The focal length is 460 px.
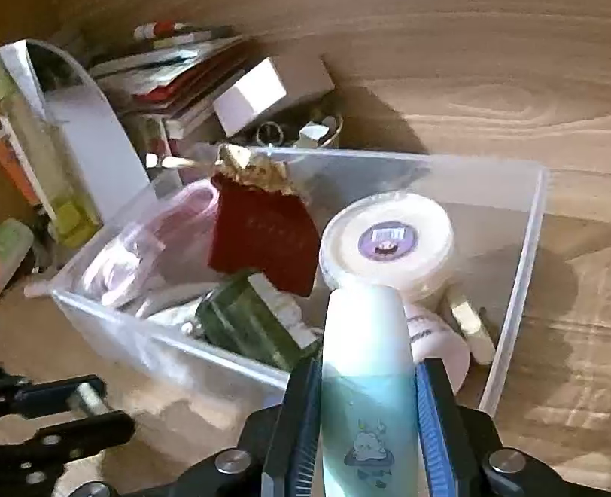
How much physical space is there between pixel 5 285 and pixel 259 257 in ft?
1.122

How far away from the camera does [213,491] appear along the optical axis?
70 mm

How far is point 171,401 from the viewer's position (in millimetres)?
266

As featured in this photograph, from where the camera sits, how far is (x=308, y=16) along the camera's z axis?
0.350m

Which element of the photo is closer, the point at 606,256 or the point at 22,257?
the point at 606,256

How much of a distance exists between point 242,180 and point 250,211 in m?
0.023

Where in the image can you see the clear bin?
[511, 316]

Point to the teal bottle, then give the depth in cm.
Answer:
(369, 422), 10.7 cm

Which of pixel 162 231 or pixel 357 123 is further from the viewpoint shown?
pixel 357 123

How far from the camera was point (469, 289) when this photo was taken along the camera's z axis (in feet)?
0.882

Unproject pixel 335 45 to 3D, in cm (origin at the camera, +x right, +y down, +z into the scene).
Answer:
(2.2, -16.7, 35.7)

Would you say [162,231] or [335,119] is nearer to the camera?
[162,231]

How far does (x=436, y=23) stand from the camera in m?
0.307

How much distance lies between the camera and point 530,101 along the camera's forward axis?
12.17 inches

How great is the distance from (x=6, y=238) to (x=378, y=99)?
409 millimetres

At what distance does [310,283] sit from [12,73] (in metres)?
0.331

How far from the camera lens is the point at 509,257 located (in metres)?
0.273

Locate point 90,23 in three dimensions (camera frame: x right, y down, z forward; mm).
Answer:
(-256, -257, 454)

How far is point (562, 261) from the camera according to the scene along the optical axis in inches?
10.37
